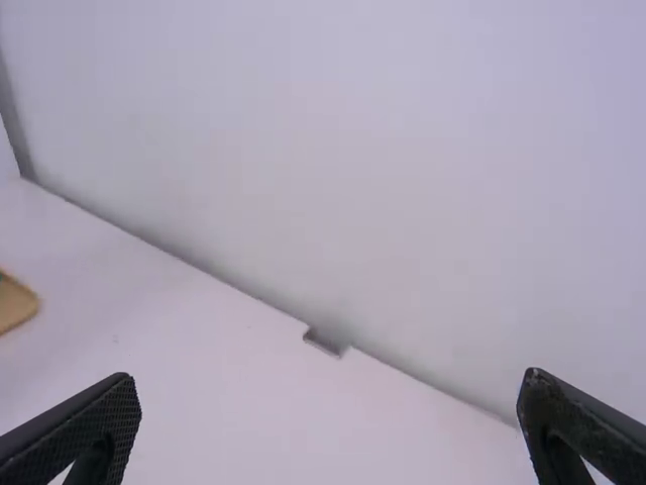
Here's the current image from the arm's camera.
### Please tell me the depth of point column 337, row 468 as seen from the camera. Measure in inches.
Roughly 16.8 in from the viewpoint.

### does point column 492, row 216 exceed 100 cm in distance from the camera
No

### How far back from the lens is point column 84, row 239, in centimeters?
I'd say 69.2 cm.

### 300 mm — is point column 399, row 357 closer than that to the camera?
No

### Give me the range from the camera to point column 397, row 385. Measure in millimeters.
I'd estimate 530 mm.

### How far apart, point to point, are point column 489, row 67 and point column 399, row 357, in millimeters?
That's roughly 385 mm.

